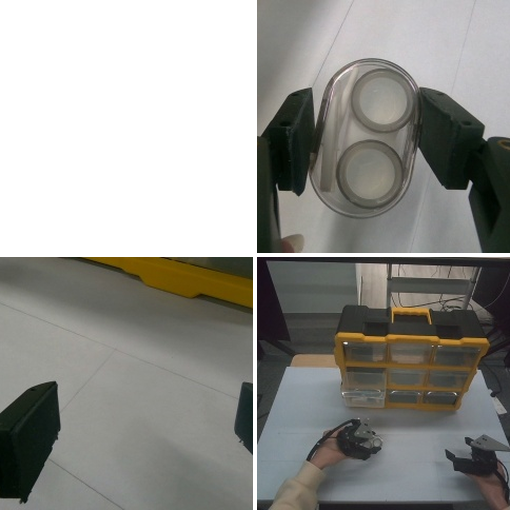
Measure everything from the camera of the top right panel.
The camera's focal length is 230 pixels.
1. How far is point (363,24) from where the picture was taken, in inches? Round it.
7 inches
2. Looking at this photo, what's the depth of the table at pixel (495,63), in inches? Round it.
7 inches
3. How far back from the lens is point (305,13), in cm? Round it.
18 centimetres
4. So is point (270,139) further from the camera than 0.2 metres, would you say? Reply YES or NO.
NO
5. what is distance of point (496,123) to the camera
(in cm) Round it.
16 centimetres
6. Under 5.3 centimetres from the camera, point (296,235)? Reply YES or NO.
NO
